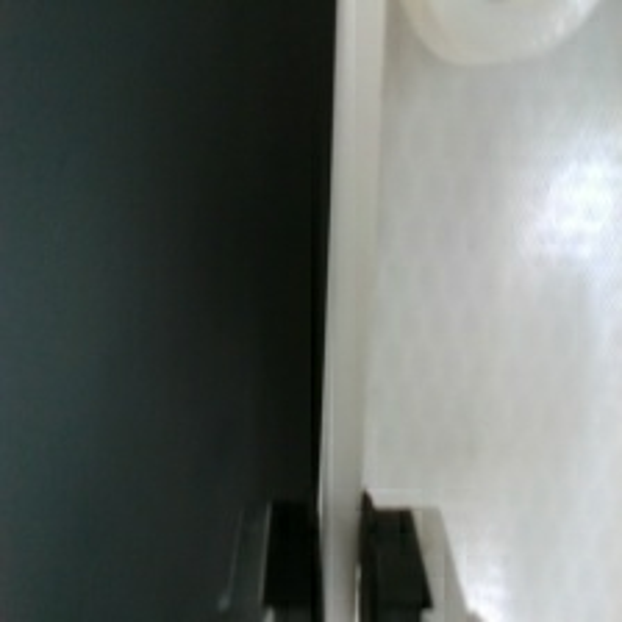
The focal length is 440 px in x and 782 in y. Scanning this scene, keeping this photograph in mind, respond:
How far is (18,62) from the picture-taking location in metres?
0.118
